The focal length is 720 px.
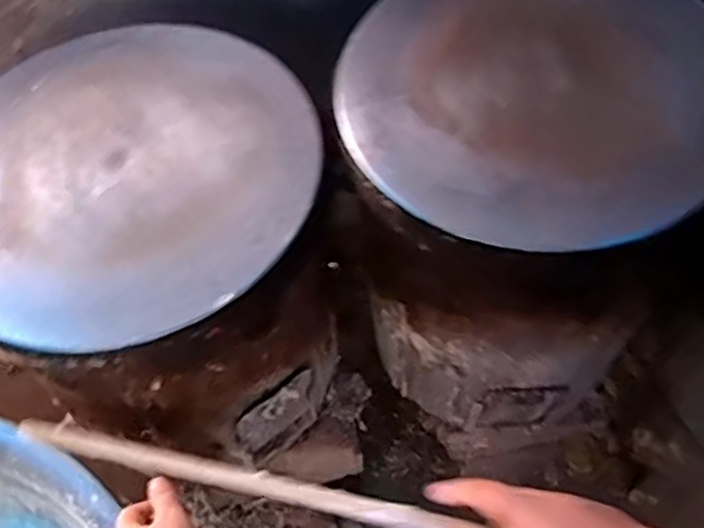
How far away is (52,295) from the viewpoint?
0.61m

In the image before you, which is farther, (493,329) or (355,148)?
(493,329)

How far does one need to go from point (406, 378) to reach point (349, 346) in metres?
0.48

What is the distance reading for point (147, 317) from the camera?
0.61 meters

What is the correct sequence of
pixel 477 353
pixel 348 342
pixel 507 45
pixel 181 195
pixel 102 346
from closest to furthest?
1. pixel 102 346
2. pixel 181 195
3. pixel 507 45
4. pixel 477 353
5. pixel 348 342

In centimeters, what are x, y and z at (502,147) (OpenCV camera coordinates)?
(13.5, -10.3, 65.6)

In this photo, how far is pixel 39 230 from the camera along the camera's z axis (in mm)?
643

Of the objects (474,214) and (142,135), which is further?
(142,135)

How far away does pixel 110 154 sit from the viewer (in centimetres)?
68.7

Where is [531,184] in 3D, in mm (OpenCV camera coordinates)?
(156, -68, 632)

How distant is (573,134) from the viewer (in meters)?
0.65

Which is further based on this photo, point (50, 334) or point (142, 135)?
point (142, 135)

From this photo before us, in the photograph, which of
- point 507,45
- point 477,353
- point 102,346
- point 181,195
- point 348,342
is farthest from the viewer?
point 348,342

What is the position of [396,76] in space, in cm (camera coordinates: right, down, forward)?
(4.4, -18.2, 72.0)

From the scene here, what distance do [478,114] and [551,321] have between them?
0.736 ft

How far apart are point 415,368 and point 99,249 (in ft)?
1.53

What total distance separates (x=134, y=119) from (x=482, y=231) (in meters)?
0.35

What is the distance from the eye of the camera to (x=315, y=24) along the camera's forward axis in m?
0.99

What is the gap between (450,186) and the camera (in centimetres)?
64.1

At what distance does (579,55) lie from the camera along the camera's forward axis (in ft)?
2.33

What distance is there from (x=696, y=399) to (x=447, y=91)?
1.926 feet

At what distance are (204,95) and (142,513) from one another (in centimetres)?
39.3

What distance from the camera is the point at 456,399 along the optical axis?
3.158 ft
